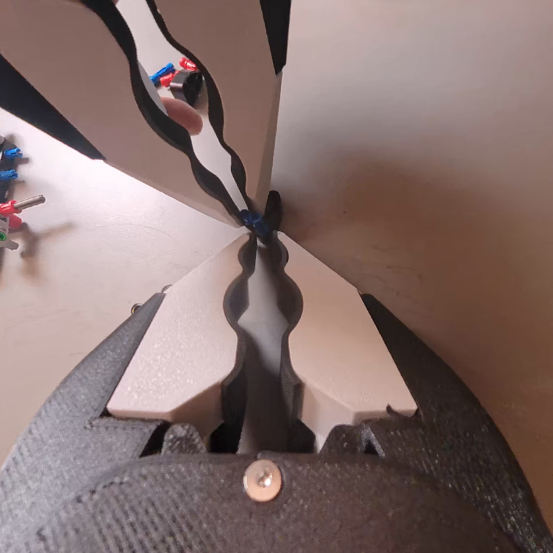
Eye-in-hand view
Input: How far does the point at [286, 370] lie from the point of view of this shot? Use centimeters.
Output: 7.4 cm
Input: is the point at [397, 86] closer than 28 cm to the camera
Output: Yes
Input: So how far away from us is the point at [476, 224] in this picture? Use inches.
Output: 5.7 in
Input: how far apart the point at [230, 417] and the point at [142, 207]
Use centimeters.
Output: 11.9 cm
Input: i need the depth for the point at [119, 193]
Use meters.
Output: 0.176 m
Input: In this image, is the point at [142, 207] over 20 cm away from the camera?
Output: No
